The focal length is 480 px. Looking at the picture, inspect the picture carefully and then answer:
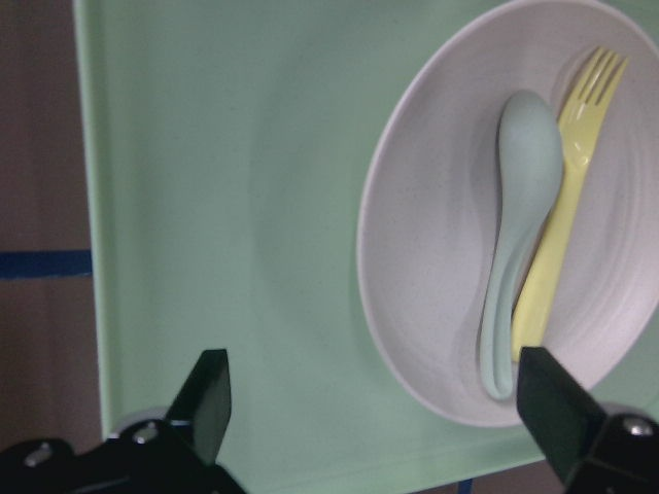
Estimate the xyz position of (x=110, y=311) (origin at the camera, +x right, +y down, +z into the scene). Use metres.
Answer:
(-0.082, 0.024, 0.174)

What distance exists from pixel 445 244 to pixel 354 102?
77 mm

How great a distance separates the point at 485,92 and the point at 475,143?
2.2cm

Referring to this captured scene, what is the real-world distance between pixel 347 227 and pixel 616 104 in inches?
5.91

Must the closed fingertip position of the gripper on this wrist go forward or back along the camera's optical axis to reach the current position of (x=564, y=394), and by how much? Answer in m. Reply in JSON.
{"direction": "back", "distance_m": 0.044}

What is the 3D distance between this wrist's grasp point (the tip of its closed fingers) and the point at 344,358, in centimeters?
6.1

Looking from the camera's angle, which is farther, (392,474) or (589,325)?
(589,325)

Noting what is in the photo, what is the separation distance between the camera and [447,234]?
221 millimetres

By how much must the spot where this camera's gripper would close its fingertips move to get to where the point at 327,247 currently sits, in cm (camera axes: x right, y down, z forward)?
(-1.6, -3.8, 4.3)

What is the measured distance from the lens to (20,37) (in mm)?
157

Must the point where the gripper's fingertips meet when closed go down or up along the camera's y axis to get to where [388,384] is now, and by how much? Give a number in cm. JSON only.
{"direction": "down", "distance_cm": 2.8}

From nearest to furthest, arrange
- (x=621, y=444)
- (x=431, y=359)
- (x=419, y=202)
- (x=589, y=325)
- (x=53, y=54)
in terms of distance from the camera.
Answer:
(x=621, y=444) < (x=53, y=54) < (x=419, y=202) < (x=431, y=359) < (x=589, y=325)

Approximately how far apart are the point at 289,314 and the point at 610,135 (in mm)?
185

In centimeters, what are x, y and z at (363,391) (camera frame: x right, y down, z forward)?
(1.2, 6.9, 22.5)

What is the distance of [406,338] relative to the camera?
0.731ft

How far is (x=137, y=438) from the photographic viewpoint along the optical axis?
0.096m

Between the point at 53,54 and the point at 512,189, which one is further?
the point at 512,189

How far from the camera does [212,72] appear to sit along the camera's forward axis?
0.170m

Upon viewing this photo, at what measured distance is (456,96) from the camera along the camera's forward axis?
0.199 meters

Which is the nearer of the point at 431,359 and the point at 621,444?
the point at 621,444

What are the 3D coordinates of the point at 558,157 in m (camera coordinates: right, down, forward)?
(0.101, -0.040, 0.220)

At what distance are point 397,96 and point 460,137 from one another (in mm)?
34

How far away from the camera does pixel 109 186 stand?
166 millimetres

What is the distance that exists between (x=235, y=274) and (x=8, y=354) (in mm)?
88

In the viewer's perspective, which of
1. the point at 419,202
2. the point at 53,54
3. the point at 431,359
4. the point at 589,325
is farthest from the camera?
the point at 589,325

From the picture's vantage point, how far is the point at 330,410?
8.61 inches

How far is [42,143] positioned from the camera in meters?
0.167
